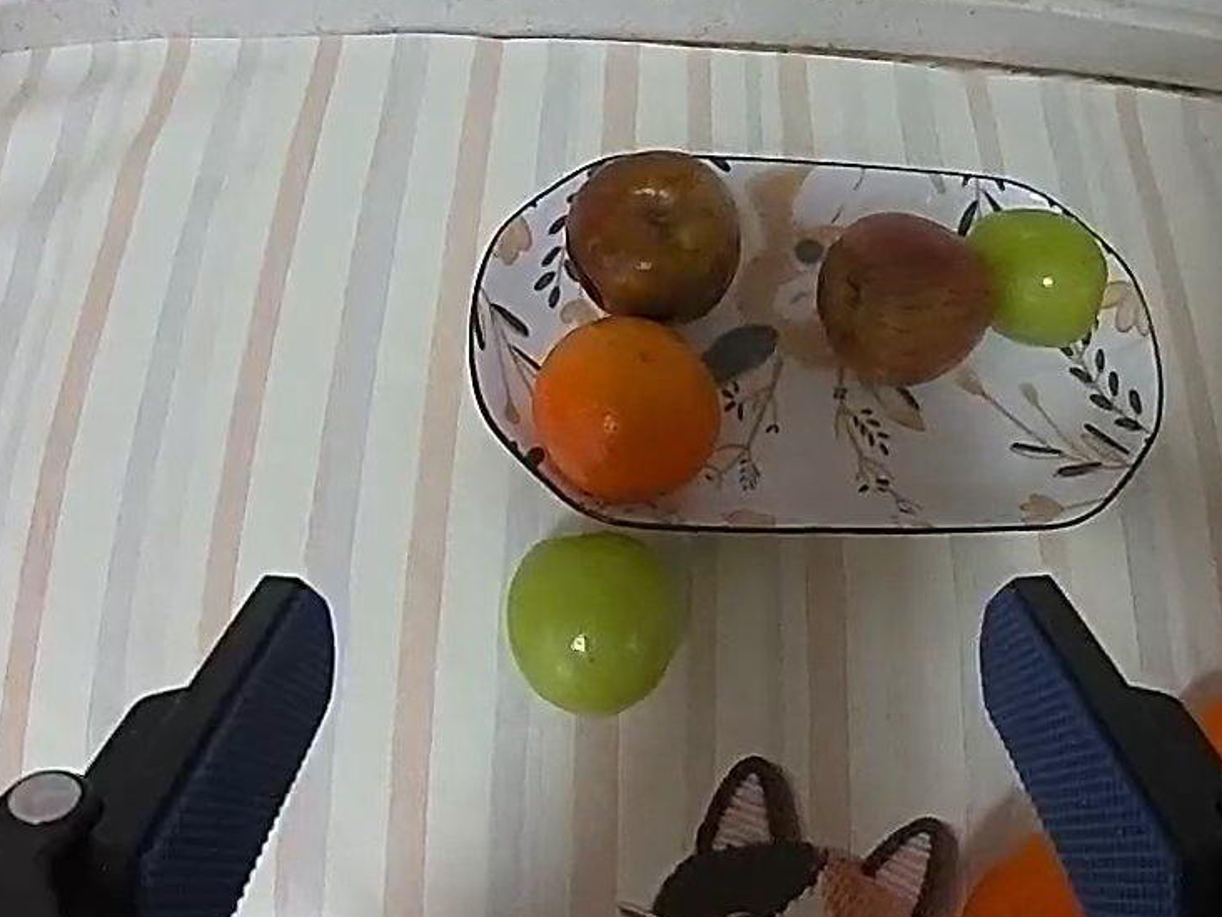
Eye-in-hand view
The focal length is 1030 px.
**Compared to the floral oval plate at pixel (1020, 440), which way vertically is the green apple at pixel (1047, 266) in the image, down or up?**
Up.

**Going by the photo, to move the orange at pixel (621, 393) to where the green apple is, would you go right or left?**
Right.

**Look at the orange at pixel (621, 393): is the floral oval plate at pixel (1020, 440) to its left or its right in the photo?**
Right.

**Is the orange at pixel (621, 393) too wide for a 3 cm grip? Write 1 for yes and 0 for no.**
1

